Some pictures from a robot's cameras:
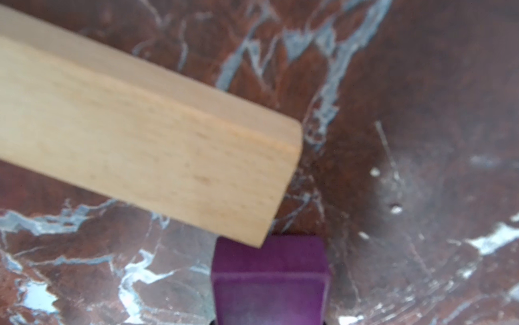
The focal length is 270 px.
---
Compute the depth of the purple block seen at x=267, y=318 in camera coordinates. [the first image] 6.9 centimetres, roughly.
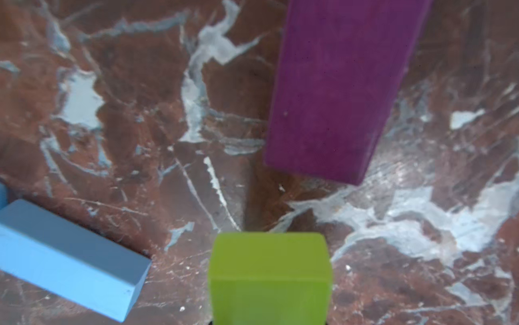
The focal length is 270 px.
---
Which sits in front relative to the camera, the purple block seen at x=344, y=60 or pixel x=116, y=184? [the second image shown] The nearer one is the purple block seen at x=344, y=60.
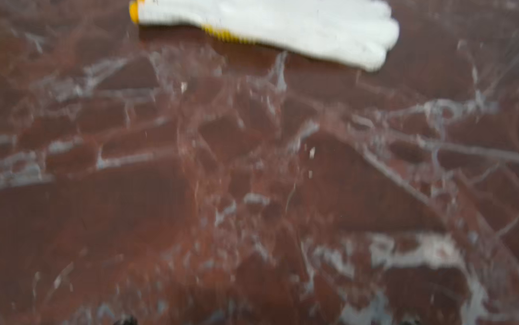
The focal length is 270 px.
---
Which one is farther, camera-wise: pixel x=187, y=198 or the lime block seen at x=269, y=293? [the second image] Pixel x=187, y=198 is the farther one.
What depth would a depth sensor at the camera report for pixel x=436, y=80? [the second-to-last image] About 7.3 centimetres.
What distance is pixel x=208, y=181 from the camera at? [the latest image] 15.9 centimetres.
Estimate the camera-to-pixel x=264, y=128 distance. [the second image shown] Its depth is about 8.7 centimetres.
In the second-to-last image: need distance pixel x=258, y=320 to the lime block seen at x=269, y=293 About 1.0 centimetres apart.
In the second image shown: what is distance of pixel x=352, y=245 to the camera Roughly 10.1 centimetres.
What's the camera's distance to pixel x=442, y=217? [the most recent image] That's 15.5 centimetres.
